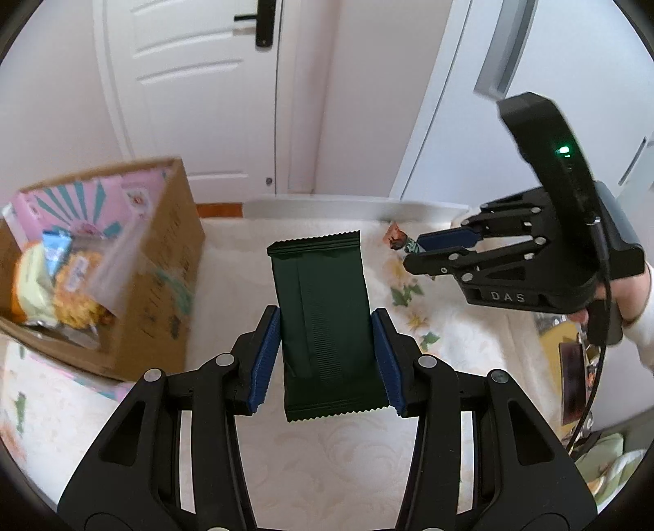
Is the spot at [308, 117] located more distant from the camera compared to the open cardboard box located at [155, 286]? Yes.
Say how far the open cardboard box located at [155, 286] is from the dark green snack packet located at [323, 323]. 10.9 centimetres.
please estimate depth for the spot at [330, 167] 75.7 centimetres.
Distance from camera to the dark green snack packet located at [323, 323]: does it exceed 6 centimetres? Yes.
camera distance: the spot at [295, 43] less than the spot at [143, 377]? No.
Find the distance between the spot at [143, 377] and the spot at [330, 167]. 76.1 centimetres.
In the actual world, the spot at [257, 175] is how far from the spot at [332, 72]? 64.7 centimetres.
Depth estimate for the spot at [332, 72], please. 68.5 centimetres.
